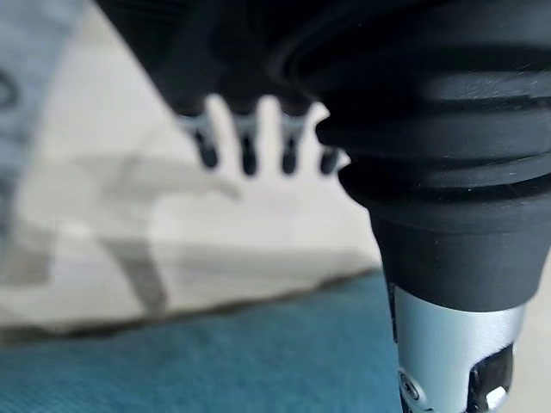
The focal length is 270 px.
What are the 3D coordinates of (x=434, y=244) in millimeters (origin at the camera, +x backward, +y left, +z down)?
(-69, -39, 6)

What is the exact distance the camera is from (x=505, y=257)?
0.07m

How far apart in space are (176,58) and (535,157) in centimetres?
9.2

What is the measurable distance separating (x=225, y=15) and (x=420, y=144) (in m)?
0.05

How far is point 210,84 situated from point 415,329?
0.10 metres

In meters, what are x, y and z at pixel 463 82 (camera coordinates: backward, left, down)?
(-0.047, -0.032, -0.025)

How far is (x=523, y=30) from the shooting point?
0.138 feet

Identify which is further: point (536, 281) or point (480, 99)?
point (536, 281)

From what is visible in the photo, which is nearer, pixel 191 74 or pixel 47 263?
pixel 191 74

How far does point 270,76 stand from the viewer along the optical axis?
7.9 cm

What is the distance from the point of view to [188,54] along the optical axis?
0.251ft

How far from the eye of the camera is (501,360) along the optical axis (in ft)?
0.26

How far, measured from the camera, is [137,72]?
0.17 m

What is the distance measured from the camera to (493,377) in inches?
3.23

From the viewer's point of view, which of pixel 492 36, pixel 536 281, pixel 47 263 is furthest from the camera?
pixel 47 263

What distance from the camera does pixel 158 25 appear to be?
6.5cm

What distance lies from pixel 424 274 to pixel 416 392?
5.2cm

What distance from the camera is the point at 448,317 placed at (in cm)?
7.7

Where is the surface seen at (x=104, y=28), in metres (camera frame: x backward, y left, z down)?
(-0.161, 0.106, -0.116)

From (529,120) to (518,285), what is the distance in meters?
0.04

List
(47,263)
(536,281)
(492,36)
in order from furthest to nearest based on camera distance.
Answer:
(47,263) > (536,281) > (492,36)

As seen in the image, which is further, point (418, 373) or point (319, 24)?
point (418, 373)
